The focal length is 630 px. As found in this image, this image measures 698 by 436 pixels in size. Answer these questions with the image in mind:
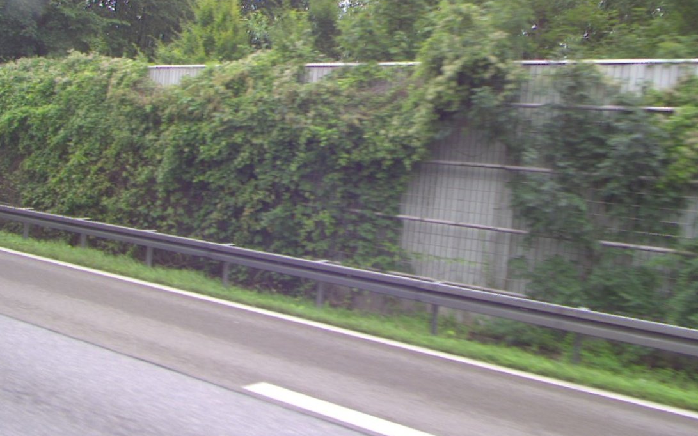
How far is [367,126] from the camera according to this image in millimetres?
11432

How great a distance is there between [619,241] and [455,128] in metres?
3.23

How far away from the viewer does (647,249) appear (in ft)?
31.7

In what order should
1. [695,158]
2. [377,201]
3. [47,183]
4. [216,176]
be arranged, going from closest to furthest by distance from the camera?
1. [695,158]
2. [377,201]
3. [216,176]
4. [47,183]

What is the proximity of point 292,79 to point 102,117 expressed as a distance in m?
5.21

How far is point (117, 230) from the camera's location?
12.2m

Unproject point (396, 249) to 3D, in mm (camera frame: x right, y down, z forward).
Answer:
(846, 543, 11553)

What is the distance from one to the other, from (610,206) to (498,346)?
2968 mm

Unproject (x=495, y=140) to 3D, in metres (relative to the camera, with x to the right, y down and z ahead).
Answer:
(2.41, -1.23, 10.51)

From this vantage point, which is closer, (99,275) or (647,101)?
(647,101)

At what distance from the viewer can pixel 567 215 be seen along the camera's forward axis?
10.5m

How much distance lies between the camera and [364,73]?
12235 mm

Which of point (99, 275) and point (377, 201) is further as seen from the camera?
point (377, 201)

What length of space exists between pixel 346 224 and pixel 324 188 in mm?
852

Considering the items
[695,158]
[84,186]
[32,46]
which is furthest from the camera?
[32,46]

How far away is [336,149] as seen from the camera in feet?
38.8

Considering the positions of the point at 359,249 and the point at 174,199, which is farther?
the point at 174,199

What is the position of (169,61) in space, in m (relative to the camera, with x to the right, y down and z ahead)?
(-4.68, -3.93, 16.19)

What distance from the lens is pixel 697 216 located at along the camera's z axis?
9685 mm

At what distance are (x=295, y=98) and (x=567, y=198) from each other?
5.38 metres

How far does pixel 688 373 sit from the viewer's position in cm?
922

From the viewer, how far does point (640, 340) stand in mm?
7809

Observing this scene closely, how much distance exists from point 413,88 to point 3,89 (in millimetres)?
12154
